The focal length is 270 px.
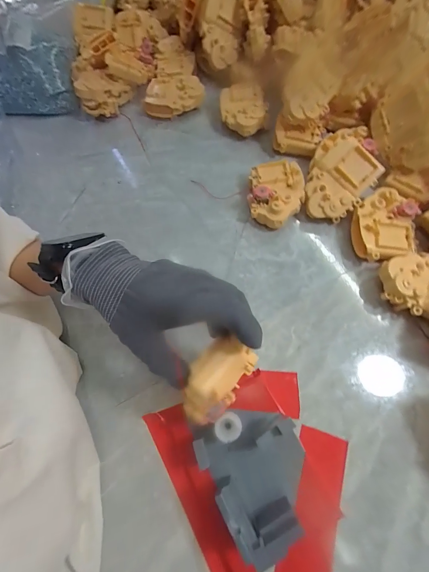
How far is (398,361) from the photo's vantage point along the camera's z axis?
30.2 cm

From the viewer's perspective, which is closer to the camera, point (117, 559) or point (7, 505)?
point (7, 505)

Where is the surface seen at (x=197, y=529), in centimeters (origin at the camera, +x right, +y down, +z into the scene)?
(-1.6, 22.5, 25.0)

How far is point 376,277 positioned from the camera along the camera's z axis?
1.131 feet

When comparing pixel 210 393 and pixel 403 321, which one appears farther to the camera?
pixel 403 321

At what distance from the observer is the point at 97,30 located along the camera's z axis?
495 mm

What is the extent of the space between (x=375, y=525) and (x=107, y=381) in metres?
0.300

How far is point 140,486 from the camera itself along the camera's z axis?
0.270m

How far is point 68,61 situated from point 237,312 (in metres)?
0.553

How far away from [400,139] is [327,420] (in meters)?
0.366

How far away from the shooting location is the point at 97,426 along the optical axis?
0.294 m

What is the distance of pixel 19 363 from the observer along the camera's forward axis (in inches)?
8.49

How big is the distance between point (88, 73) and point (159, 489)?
2.025ft

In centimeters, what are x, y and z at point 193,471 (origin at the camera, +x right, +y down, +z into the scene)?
(-2.1, 18.1, 26.4)

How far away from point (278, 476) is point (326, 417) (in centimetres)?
7.6

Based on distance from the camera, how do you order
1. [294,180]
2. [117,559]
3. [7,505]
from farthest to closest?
[294,180] > [117,559] > [7,505]

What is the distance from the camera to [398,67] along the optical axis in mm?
358

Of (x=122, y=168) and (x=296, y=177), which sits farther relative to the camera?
(x=122, y=168)

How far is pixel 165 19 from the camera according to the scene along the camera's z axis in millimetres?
514

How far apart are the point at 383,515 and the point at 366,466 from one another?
3.9 centimetres

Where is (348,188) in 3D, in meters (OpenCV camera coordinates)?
(0.173, -0.125, 0.349)

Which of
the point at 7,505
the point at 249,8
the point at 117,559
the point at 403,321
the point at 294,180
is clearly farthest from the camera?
the point at 249,8

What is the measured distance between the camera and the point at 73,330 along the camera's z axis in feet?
1.072
